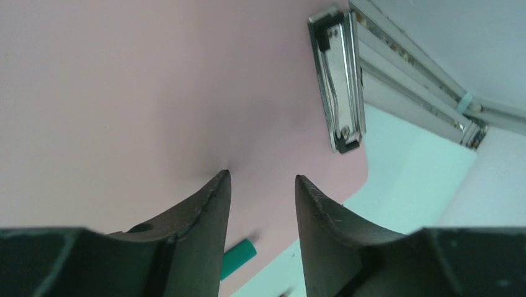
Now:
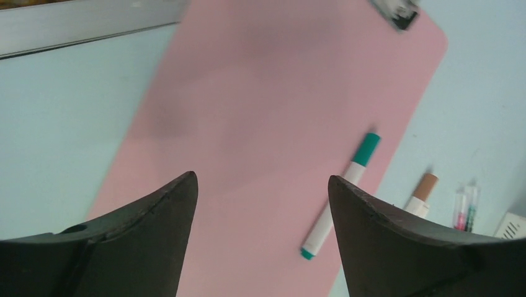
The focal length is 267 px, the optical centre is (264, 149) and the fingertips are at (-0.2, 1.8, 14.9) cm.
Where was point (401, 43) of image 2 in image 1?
[331, 163]
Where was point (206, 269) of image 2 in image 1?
out of view
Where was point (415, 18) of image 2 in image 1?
[353, 146]
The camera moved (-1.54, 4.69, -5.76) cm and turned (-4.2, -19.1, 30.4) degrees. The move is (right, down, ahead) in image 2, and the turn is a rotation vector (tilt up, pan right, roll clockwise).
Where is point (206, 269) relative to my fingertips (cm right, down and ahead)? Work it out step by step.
Same point in image 1: out of view, so can't triangulate
Depth by eye ~ 19.7 cm
Right of the camera = (x - centre x) * depth / focal length = (206 - 264) * 19.7 / 267 = -4.3 cm
Down from the camera = (y - centre y) * depth / focal length = (269 - 149) * 19.7 / 267 = 8.9 cm
Offset = (right, down, depth) - fingertips = (-4.3, 8.9, 19.7) - (-0.2, 1.8, 14.9) = (-4.1, 7.1, 4.8) cm
Is that point where the fingertips would close? no
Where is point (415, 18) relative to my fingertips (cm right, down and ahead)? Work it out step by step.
Same point in image 1: (353, 146)
Lens distortion: small
With the camera's turn undone = (353, 146) rotated by (4.2, 19.1, -30.4) degrees = (442, 45)
Disparity in x = 442 - 415 = 27 px
Pixels from centre = 442 - 264 = 178 px
Depth = (focal length * move right - pixels from centre * move ahead) / disparity = (267 * (-1.54) - 178 * (-5.76)) / 27 = (-411.18 - (-1025.28)) / 27 = 614.1 / 27 = 22.7 cm
Right of the camera ~ 13.0 cm
Down from the camera ~ -11.3 cm
Offset = (right, down, depth) - fingertips = (13.0, -11.3, 22.7) - (-0.2, 1.8, 14.9) = (13.2, -13.1, 7.8) cm
Is that point where the fingertips would close? no
